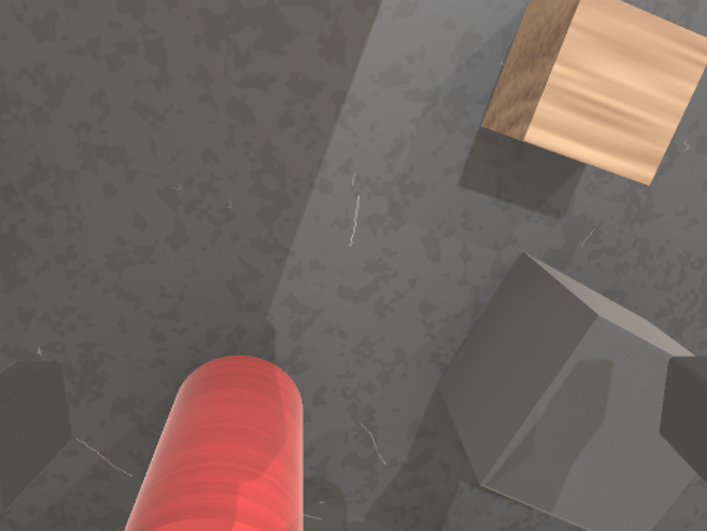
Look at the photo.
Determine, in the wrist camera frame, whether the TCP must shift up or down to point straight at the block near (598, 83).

Up

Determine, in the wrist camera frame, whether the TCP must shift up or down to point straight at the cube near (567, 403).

Down

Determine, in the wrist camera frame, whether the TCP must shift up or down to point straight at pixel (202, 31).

Up

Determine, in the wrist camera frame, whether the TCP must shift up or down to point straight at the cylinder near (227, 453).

Down

